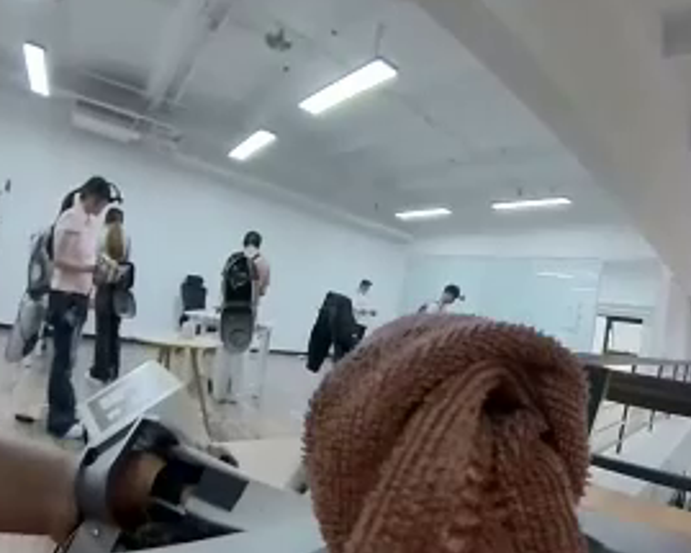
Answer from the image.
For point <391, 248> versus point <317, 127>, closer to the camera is point <317, 127>.
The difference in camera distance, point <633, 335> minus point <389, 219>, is -7 feet.
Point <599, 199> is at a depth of 17 feet.
